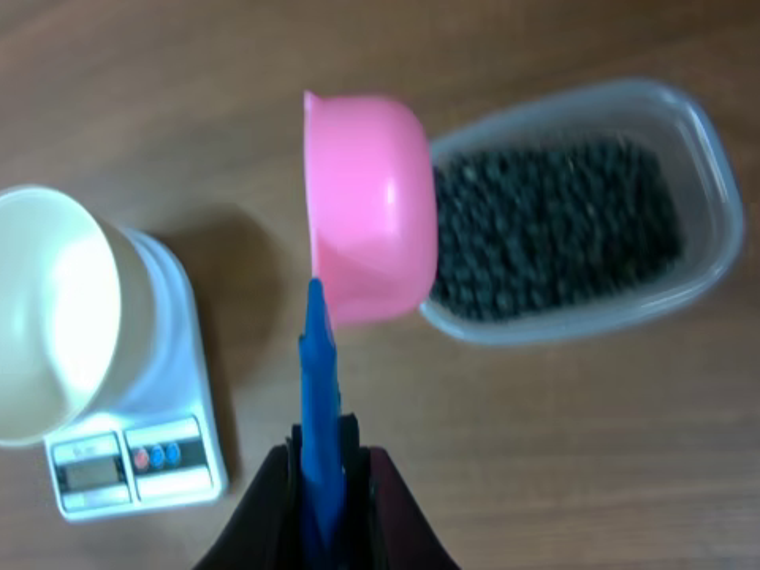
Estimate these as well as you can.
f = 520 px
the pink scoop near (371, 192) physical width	3.2 cm.
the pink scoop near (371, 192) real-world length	5.7 cm.
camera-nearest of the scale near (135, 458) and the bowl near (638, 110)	The bowl.
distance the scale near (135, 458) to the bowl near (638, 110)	39.8 cm.
